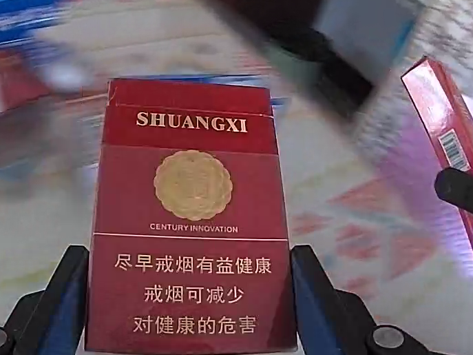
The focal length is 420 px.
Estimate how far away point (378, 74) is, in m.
1.711
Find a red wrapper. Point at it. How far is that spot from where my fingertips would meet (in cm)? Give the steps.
Where the fingertips would meet: pixel (190, 255), depth: about 13.1 cm
Red wrapper: pixel (191, 232), depth: about 11.3 cm
Ahead = object depth - fingertip depth = 11.3 - 13.1 = -1.8 cm
Right of the fingertips: about 0.0 cm
Down from the fingertips: about -1.1 cm
Total distance = sqrt(ahead^2 + right^2 + down^2) = sqrt((-1.8)^2 + 0.0^2 + (-1.1)^2) = 2.1 cm
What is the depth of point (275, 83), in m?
0.419
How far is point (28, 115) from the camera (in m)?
0.324
